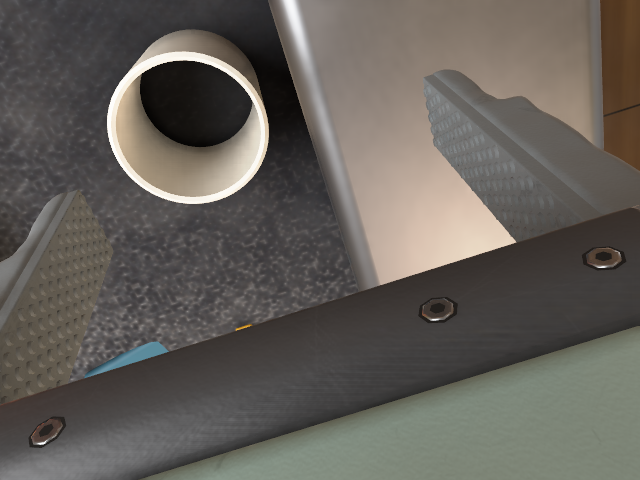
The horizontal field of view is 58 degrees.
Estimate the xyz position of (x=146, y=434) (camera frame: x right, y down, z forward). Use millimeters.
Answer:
(-20, 22, 66)

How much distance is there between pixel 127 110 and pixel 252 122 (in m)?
0.063

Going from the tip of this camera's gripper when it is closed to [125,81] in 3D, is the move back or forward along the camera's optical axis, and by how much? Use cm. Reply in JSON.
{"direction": "forward", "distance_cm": 5.7}

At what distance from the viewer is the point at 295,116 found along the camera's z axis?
322 mm

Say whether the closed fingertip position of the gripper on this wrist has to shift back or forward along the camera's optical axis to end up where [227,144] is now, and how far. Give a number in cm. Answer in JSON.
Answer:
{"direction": "forward", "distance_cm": 13.5}

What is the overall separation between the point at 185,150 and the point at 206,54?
0.084m

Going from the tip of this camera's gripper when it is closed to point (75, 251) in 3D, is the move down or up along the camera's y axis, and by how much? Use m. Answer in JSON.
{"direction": "down", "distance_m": 0.026}

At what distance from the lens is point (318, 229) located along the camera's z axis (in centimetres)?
36.0

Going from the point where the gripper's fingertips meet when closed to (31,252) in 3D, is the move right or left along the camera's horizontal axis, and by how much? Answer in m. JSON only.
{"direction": "left", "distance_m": 0.055}

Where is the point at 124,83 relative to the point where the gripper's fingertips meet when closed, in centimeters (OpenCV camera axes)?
(-6.3, -4.2, 5.8)

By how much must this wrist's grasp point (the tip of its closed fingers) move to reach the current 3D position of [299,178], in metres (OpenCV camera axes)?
(0.006, -0.013, 0.158)

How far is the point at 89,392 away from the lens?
0.075 m

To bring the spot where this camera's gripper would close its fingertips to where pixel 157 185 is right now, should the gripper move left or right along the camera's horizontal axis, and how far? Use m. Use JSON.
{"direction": "left", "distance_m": 0.057}

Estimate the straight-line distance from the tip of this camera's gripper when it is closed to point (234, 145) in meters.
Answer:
0.133

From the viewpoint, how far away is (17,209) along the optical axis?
328 mm

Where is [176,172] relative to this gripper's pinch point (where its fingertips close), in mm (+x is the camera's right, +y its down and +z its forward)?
(-54, -11, 106)

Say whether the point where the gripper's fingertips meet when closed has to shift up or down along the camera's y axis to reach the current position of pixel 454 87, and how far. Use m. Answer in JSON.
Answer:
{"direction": "up", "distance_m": 0.019}

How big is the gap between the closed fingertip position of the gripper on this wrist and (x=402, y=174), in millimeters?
108

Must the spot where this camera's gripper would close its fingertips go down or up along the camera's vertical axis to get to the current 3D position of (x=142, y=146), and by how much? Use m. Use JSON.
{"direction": "up", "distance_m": 0.023}

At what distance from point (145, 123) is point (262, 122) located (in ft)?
0.268
